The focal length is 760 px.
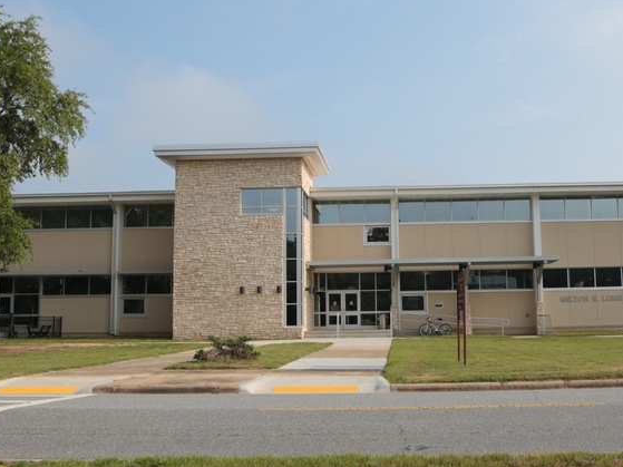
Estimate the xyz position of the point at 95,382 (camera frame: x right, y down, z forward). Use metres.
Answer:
(-3.88, 2.70, 14.05)

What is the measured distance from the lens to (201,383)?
13.4 m

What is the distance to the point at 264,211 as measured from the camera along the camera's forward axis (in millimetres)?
34620

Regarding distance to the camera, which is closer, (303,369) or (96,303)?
(303,369)

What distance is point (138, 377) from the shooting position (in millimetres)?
14720

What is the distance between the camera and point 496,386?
1233 centimetres

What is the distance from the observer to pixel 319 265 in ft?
117

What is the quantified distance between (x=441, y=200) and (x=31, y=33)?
65.2 ft

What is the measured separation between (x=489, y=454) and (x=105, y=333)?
3514cm

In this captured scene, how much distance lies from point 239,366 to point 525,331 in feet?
75.5

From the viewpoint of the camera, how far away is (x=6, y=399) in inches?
481

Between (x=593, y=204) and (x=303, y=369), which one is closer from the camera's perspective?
(x=303, y=369)

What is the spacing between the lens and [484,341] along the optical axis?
27.6 m

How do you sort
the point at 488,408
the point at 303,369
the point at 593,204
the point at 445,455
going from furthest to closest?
the point at 593,204 → the point at 303,369 → the point at 488,408 → the point at 445,455

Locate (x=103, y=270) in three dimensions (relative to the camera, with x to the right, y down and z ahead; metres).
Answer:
(-10.45, 1.85, 39.20)

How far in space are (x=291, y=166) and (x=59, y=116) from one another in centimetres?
1069

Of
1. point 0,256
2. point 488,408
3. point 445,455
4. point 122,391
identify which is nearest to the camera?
point 445,455

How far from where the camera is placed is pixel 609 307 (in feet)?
120

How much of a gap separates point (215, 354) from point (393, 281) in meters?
19.5

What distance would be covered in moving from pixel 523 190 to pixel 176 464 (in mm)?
32387

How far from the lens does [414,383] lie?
12.6 m

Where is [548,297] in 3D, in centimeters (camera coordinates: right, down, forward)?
(1173, 314, 3673)
